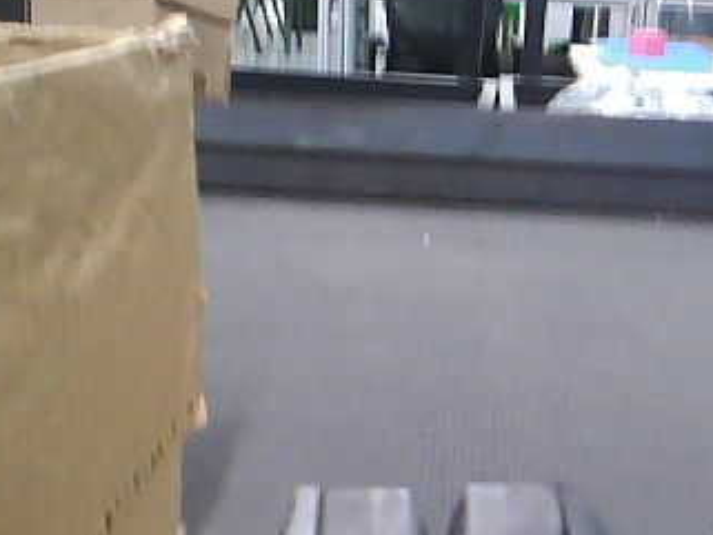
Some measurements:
The actual distance between point (134, 407) and point (640, 507) is close to 0.238 m.
Checking point (87, 209) against point (458, 391), the farther from the camera turns out to be point (458, 391).
From point (665, 158) to point (34, 76) it is 0.786 m.
The distance between the lens and point (34, 76) is 0.259 m.
In this image, the depth of point (665, 172) is roughly 0.963 m.
Ranking point (640, 507) and point (134, 407) by depth, the farther comes out as point (640, 507).
Point (665, 158) is at a depth of 0.962 m.
